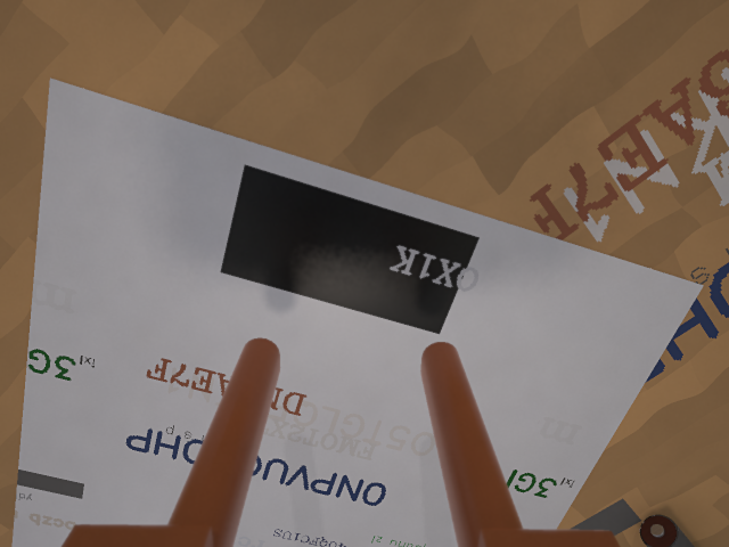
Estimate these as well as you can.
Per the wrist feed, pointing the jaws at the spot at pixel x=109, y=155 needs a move up.
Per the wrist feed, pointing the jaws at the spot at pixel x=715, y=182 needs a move up.
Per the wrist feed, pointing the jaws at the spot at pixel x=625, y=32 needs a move up.
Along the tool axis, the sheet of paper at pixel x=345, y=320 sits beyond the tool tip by 2.9 centimetres.
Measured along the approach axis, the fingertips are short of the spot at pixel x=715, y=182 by 3.1 centimetres.
